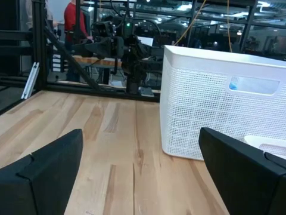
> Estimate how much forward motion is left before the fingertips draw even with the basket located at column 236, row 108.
To be level with the basket located at column 236, row 108, the gripper must still advance 27.6cm.
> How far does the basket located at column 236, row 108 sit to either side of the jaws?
Taken left-right from the claw, the basket located at column 236, row 108 is located 21.1cm to the right.
